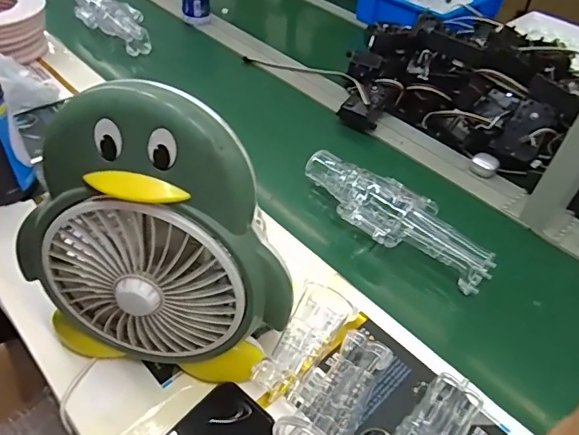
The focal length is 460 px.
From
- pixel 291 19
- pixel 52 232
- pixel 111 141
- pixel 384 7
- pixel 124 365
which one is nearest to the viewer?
pixel 111 141

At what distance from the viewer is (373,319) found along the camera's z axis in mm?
551

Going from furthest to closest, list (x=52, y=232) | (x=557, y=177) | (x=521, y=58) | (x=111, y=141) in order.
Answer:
(x=521, y=58) > (x=557, y=177) > (x=52, y=232) > (x=111, y=141)

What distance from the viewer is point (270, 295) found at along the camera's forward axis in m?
0.43

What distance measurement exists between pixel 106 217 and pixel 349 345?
0.893ft

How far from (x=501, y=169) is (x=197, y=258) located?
571 millimetres

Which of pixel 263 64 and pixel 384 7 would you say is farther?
pixel 384 7

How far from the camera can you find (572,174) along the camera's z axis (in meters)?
0.64

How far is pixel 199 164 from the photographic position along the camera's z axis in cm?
34.8

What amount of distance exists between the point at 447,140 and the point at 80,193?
71.5cm

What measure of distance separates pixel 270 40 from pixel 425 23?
4.631 feet

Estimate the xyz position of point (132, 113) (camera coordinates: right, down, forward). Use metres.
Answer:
(-0.113, -0.074, 0.332)

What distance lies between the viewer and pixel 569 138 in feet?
2.01

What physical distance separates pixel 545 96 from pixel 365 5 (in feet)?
1.87

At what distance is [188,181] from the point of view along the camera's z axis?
35.3cm

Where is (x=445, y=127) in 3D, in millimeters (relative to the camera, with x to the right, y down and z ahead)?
(295, -170, 871)

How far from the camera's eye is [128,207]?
0.37 meters

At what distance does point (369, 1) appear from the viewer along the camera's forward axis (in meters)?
1.19

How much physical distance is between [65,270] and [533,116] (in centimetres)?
74.9

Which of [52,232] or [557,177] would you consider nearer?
[52,232]

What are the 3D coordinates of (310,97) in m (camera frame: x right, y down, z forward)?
(0.042, -0.240, 0.926)

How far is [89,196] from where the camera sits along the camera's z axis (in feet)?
1.22

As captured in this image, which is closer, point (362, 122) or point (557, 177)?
point (557, 177)
